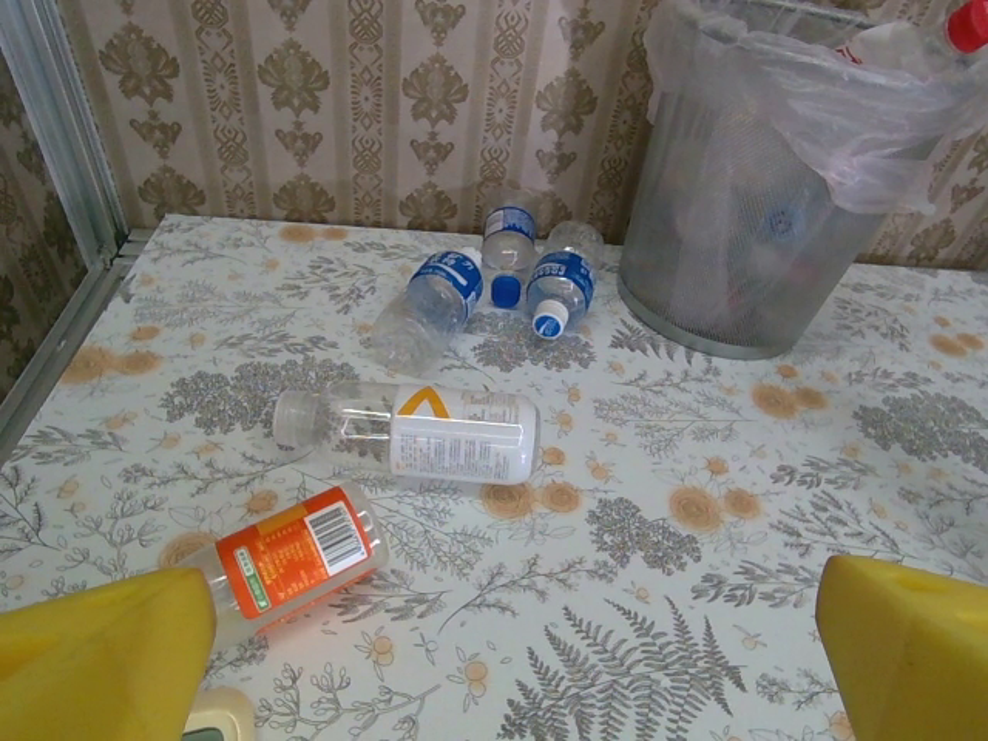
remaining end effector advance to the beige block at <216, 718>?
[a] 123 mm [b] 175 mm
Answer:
a
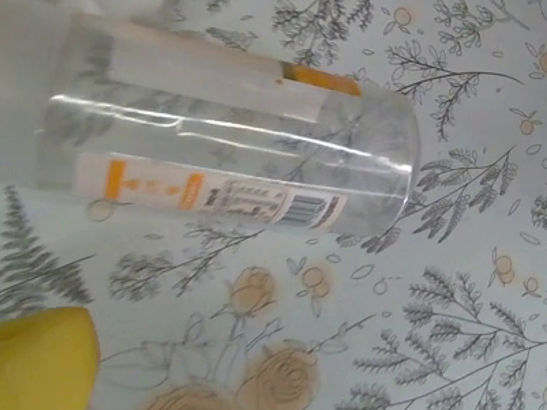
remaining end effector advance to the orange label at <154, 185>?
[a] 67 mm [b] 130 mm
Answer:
a
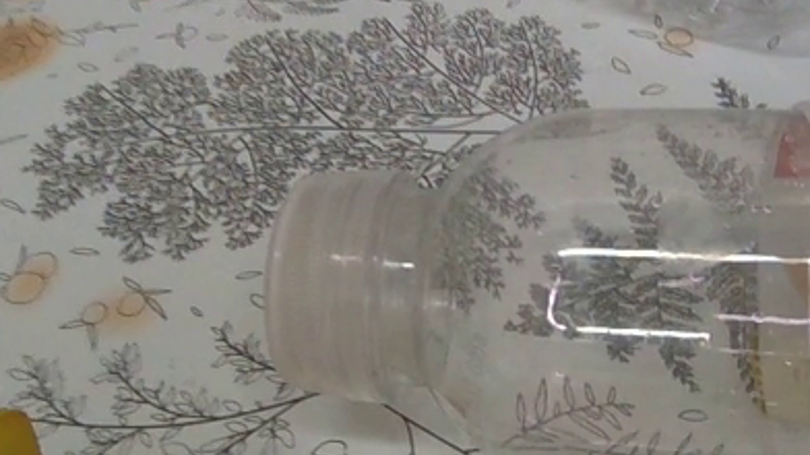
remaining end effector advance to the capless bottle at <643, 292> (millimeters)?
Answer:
24 mm
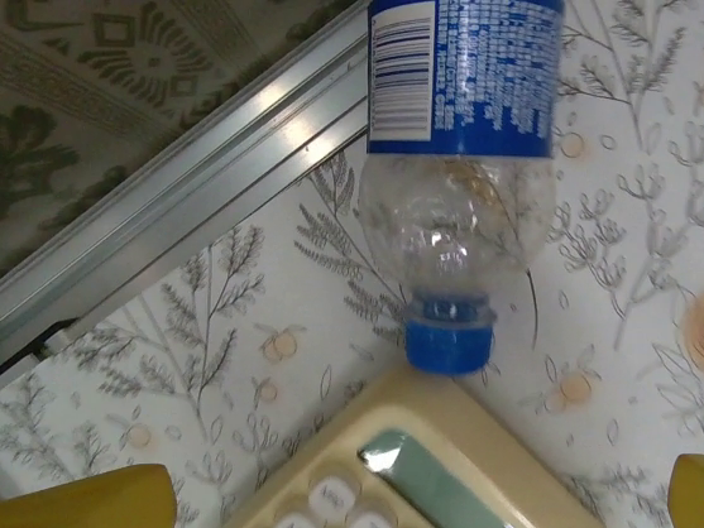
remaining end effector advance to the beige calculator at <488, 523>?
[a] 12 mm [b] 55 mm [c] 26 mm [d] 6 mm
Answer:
b
